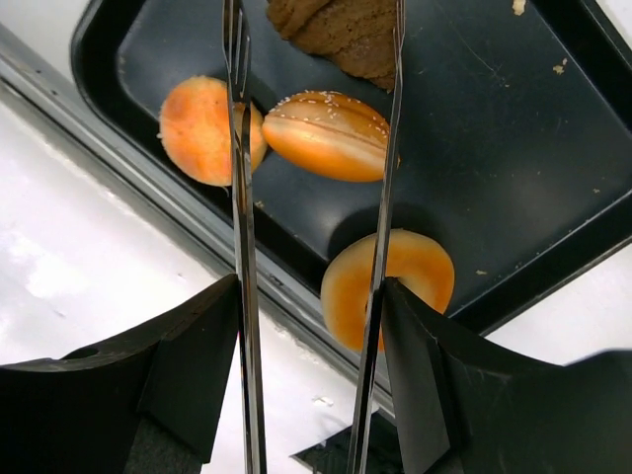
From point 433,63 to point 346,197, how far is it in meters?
0.103

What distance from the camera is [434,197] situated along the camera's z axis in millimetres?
274

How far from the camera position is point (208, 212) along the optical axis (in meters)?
0.274

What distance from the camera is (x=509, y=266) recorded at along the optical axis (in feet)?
0.960

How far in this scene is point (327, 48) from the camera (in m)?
0.202

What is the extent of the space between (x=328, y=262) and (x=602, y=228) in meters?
0.195

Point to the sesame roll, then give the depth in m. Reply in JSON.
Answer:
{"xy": [328, 135], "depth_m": 0.212}

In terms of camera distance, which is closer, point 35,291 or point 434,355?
point 434,355

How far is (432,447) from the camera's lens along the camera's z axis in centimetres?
7.7

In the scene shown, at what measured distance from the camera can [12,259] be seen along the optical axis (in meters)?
0.329

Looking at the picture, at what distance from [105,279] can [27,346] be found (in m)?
0.136

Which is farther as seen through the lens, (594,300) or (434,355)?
(594,300)

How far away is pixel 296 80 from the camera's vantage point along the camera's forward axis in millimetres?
247

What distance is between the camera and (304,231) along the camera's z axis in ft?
0.970

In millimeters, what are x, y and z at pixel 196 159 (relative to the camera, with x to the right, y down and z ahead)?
(-80, -46, 240)

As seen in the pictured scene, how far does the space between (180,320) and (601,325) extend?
33.8cm

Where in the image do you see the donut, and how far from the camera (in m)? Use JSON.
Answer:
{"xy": [415, 272], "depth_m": 0.256}

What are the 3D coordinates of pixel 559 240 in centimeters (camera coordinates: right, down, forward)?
(17.1, 0.5, 28.0)

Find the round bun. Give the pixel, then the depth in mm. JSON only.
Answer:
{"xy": [197, 128], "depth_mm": 230}

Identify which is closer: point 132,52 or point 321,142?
point 321,142
